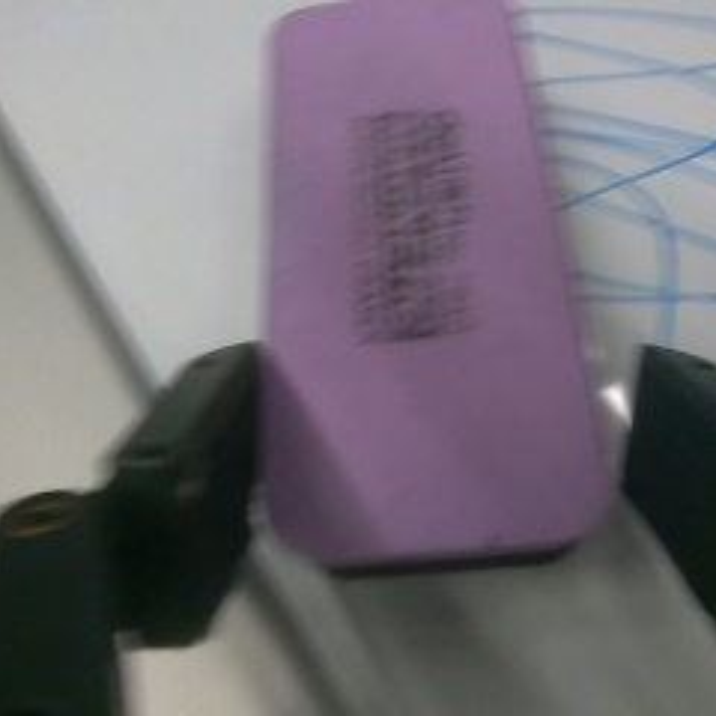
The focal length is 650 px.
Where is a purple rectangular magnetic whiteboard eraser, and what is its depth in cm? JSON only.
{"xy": [437, 460], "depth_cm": 8.7}
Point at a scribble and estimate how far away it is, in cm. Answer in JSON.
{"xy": [613, 150], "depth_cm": 14.9}
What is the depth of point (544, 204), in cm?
10.3
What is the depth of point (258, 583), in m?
0.120
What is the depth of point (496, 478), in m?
0.085
